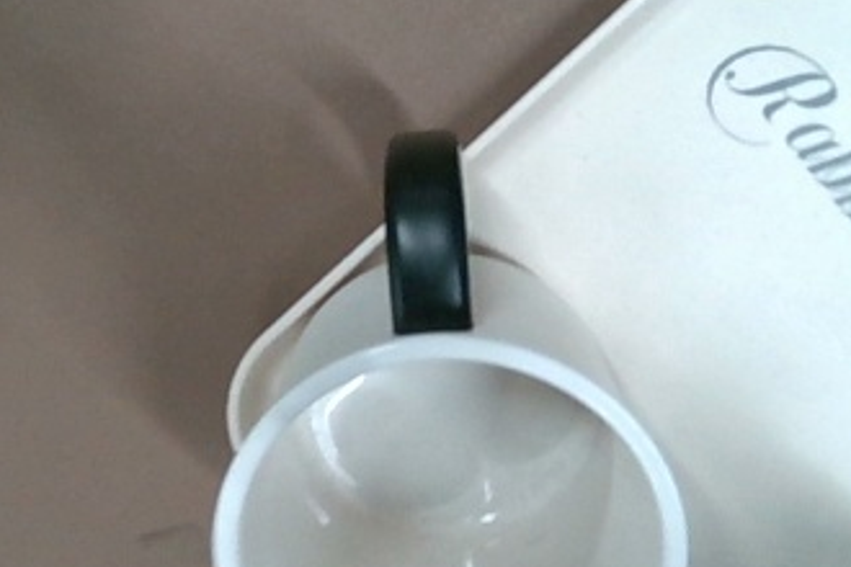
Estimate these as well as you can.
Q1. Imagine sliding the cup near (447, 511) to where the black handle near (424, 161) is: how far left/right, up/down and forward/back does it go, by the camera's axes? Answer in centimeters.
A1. left: 1.1 cm, up: 8.5 cm, back: 9.0 cm

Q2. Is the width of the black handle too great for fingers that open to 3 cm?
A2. no

